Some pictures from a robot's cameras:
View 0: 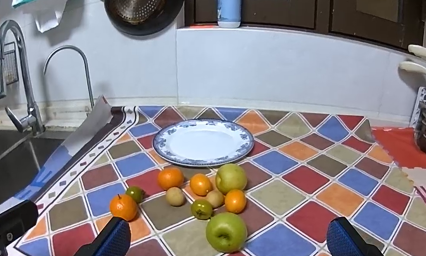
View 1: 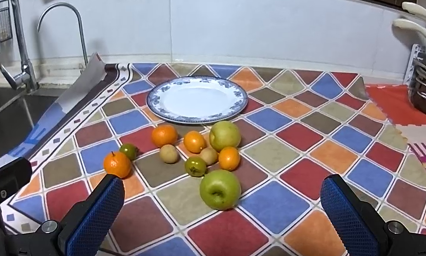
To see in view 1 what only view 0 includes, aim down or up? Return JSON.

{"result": "up"}

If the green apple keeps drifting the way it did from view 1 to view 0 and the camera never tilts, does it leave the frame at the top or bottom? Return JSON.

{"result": "bottom"}

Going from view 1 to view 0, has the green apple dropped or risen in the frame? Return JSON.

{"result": "dropped"}

